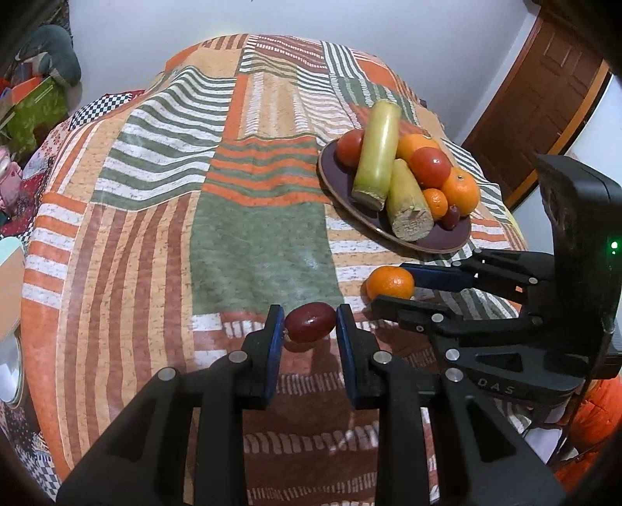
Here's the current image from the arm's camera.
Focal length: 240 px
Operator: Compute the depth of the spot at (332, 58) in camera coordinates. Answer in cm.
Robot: 47.0 centimetres
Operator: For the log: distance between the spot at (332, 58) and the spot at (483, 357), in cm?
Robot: 67.2 centimetres
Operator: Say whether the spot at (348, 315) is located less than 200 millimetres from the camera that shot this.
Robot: yes
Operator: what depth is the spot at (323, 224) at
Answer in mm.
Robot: 198 millimetres
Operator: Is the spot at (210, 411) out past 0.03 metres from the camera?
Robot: yes
